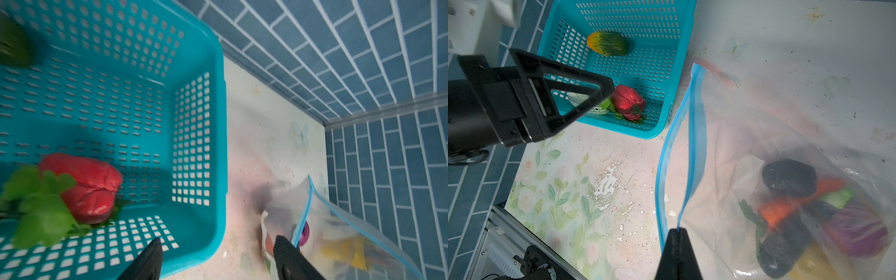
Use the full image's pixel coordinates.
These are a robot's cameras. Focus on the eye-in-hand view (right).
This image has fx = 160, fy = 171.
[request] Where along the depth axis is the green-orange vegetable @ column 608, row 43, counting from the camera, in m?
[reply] 0.398 meters
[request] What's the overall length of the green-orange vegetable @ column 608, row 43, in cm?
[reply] 11.4 centimeters
